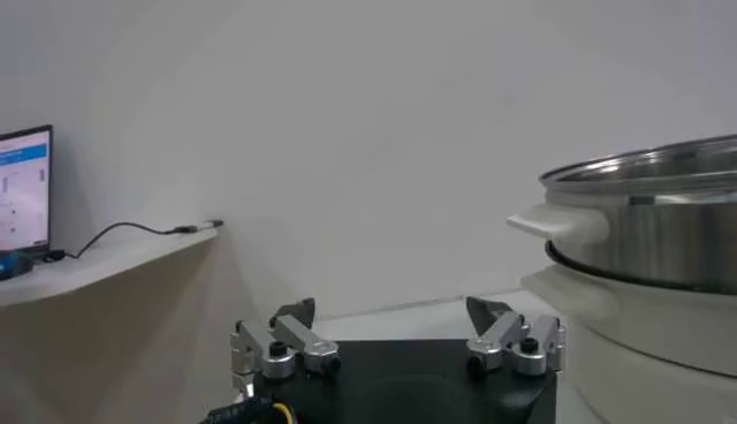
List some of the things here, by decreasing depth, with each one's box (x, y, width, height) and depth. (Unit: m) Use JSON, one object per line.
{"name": "black cable", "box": [44, 220, 179, 42], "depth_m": 0.607}
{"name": "blue computer mouse", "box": [0, 252, 33, 29], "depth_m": 0.474}
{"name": "white electric steamer pot", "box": [508, 136, 229, 288], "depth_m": 0.248}

